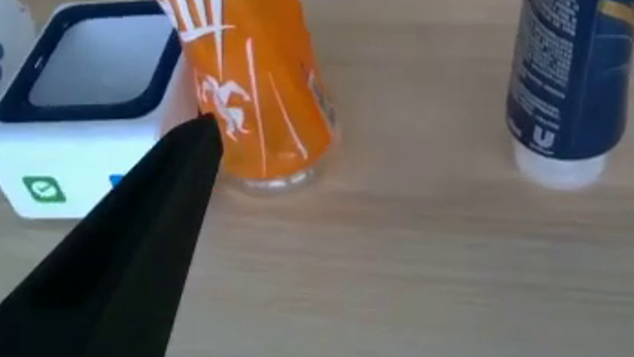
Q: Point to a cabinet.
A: I don't see a cabinet.
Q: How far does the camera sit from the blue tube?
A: It's about 205mm away.
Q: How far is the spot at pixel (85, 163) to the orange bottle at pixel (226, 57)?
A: Roughly 92mm.
